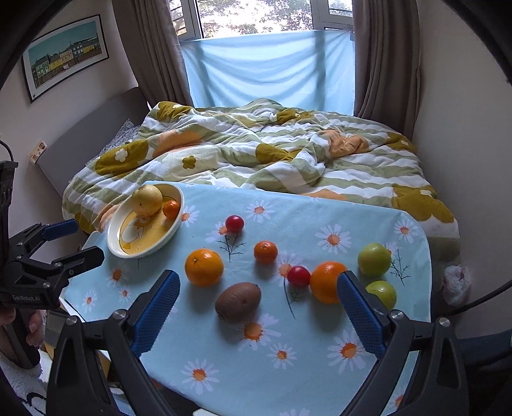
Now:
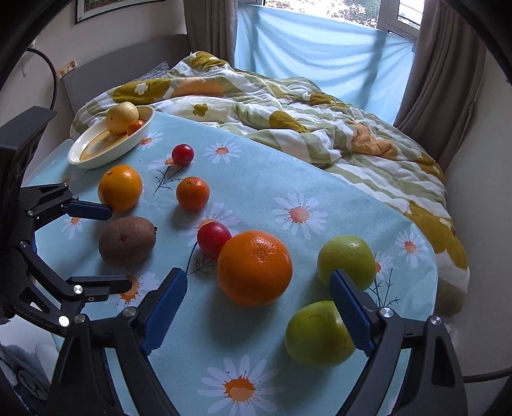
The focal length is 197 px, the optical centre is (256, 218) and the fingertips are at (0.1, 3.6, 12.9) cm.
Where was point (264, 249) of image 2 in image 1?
[335, 270]
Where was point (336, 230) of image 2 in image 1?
[358, 241]
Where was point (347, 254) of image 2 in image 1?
[373, 255]
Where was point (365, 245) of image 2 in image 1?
[381, 247]
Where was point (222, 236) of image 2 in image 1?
[305, 272]
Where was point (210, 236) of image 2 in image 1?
[297, 276]
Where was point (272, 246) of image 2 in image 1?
[339, 267]
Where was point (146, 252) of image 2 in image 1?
[259, 303]
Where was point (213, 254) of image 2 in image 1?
[304, 285]
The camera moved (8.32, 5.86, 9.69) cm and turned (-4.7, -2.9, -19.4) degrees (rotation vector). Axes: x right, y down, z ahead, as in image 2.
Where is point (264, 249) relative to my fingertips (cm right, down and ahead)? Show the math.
In image 1: (335, 270)
Lens distortion: too large to triangulate
Depth by eye ≈ 13.4 cm
Right of the camera = (x − centre x) × depth / focal length = (264 − 256) × 13.4 / 197 = 0.5 cm
Down from the camera = (y − centre y) × depth / focal length = (249 − 218) × 13.4 / 197 = 2.1 cm
Offset = (right, down, depth) − fingertips = (0.5, 2.1, 13.4) − (0.1, 3.6, 12.9) = (0.4, -1.5, 0.5) cm
Would the fingertips close on that exact spot? maybe
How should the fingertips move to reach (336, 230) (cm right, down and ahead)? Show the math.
In image 1: (358, 241)
Lens distortion: too large to triangulate
Depth by eye ≈ 20.1 cm
Right of the camera ≈ 8.6 cm
Down from the camera ≈ 1.3 cm
Offset = (right, down, depth) − fingertips = (8.6, 1.3, 20.1) − (0.1, 3.6, 12.9) = (8.5, -2.3, 7.2) cm
Would the fingertips close on that exact spot? no
